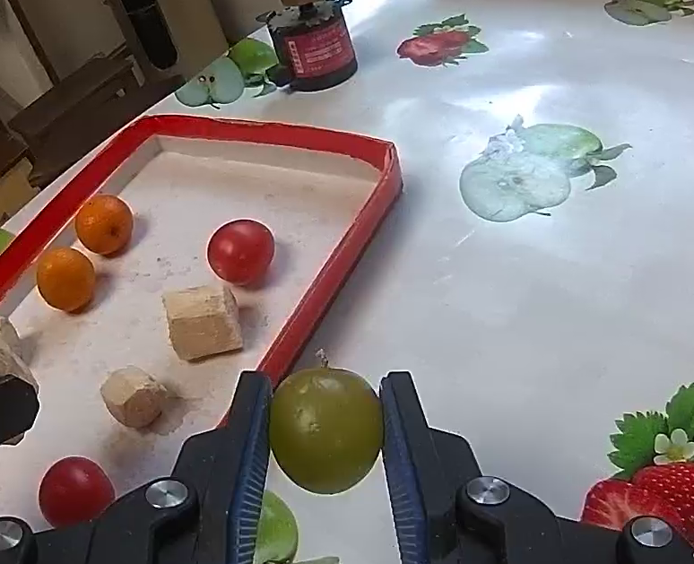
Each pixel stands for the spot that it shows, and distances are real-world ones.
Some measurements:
**What distance is there between the spot at pixel (70, 134) and the spot at pixel (375, 370)?**
1.315 metres.

**which of the spot at pixel (70, 134) and the spot at pixel (659, 225) does the camera see from farther away**
The spot at pixel (70, 134).

**how far apart the spot at pixel (25, 469) and the spot at pixel (551, 377)**
0.240 metres.

**Can you measure the spot at pixel (89, 141) to the spot at pixel (659, 225)?**
1.197 metres.

